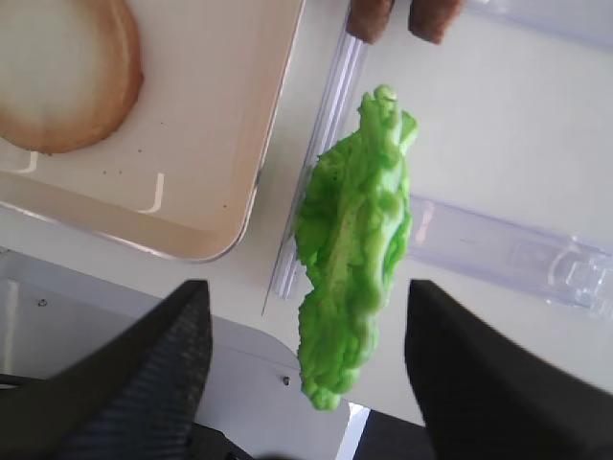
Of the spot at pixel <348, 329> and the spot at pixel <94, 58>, the spot at pixel <94, 58> is lower.
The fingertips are 0.134 metres off the table.
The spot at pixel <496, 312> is 0.000 metres above the table.
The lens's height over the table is 0.247 metres.
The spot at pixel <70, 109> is 0.016 metres above the table.
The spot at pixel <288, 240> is 0.000 metres above the table.
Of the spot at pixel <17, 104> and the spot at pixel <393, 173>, the spot at pixel <393, 173> is higher.
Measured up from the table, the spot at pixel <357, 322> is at 0.129 metres.
